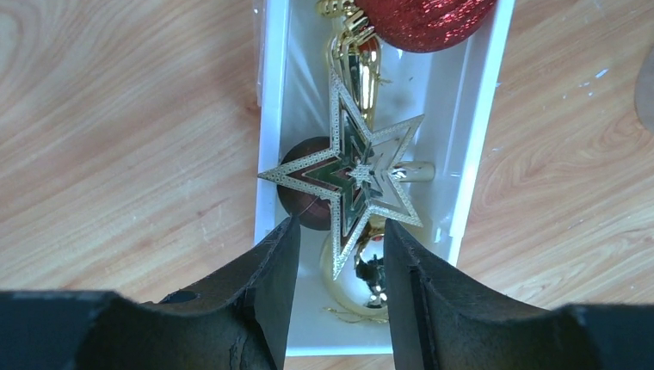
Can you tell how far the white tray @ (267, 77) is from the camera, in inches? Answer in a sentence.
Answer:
The camera sees the white tray @ (267, 77) at a depth of 5.6 in.
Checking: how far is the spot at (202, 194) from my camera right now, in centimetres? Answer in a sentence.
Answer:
The camera is separated from the spot at (202, 194) by 21.8 cm.
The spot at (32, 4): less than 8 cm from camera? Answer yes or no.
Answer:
no
